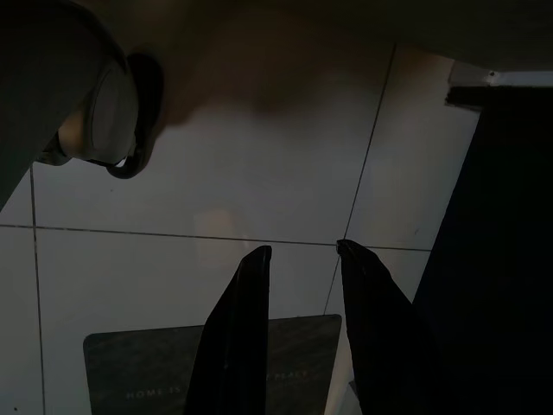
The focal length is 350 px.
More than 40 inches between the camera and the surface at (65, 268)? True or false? false
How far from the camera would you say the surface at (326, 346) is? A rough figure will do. 31 inches from the camera.
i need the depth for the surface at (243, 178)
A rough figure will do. Approximately 24 inches.
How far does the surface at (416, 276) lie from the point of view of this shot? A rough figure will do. Close to 30 inches.
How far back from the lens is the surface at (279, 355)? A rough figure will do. Around 30 inches.
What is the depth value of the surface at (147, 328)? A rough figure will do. That's 26 inches.
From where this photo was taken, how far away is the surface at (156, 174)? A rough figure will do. It's roughly 22 inches from the lens.
